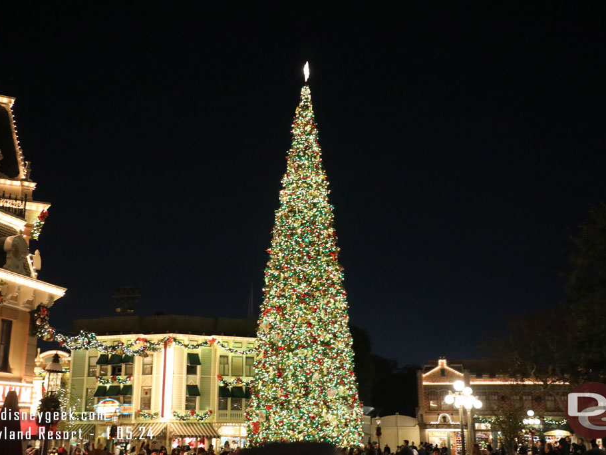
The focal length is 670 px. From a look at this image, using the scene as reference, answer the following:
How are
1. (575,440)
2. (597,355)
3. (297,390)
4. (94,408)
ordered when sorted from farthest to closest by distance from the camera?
(575,440) → (94,408) → (297,390) → (597,355)

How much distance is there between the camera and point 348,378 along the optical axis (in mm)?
25460

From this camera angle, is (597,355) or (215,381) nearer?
(597,355)

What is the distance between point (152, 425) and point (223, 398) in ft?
17.5

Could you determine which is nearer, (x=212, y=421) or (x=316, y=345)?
(x=316, y=345)

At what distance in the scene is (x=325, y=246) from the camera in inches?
1034

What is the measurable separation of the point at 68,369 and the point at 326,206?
34366mm

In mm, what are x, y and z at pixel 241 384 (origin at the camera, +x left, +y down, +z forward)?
(4375, 11216, 48018)

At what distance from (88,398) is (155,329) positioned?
6.64 meters

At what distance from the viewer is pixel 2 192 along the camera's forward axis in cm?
2412

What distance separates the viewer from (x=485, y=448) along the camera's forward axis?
28357 mm

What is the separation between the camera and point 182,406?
46036 mm

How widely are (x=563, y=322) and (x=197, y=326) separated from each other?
1021 inches

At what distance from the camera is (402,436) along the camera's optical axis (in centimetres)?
3783

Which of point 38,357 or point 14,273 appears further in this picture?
point 38,357

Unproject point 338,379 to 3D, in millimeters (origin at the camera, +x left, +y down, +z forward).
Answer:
(-1315, 5668, 25186)

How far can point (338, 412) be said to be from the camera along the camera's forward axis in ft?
81.6

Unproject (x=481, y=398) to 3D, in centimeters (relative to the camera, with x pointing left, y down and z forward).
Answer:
(-1593, 1528, 6051)

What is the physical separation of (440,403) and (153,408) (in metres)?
28.3

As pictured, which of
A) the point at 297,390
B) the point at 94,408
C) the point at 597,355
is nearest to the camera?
the point at 597,355

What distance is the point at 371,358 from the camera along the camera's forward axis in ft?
230

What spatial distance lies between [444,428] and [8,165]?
154 ft

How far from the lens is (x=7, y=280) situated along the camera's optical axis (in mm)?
21043
